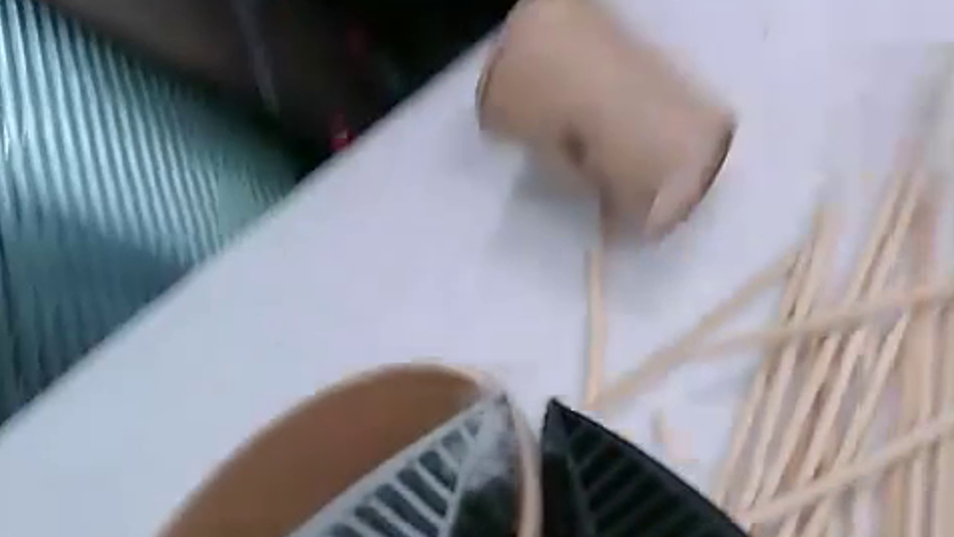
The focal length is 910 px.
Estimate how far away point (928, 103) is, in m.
0.323
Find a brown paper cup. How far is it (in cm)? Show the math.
Pixel: (574, 87)
Opposite edges: (505, 26), (697, 203)
Apparent size = sqrt((697 - 505)^2 + (203 - 26)^2) = 261 px
Physical size: about 9.3 cm
Distance = focal length * physical size / apparent size = 910 * 9.3 / 261 = 32.4 cm
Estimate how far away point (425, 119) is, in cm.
39.4
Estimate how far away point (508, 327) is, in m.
0.365
